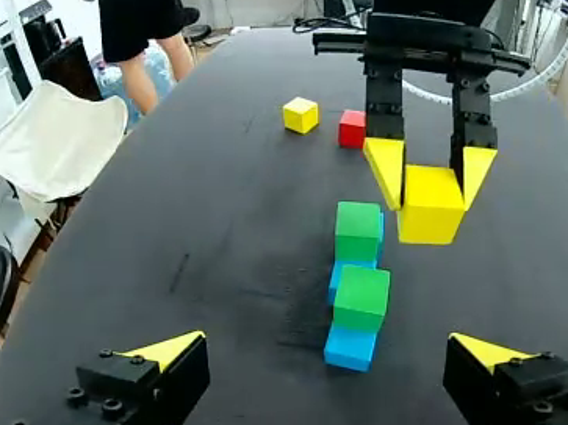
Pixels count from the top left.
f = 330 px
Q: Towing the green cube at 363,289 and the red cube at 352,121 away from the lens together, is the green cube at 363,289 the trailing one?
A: Yes
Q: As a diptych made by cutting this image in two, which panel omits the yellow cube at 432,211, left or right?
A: Left
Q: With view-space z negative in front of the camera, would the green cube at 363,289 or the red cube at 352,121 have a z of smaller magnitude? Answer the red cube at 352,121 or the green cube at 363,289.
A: The green cube
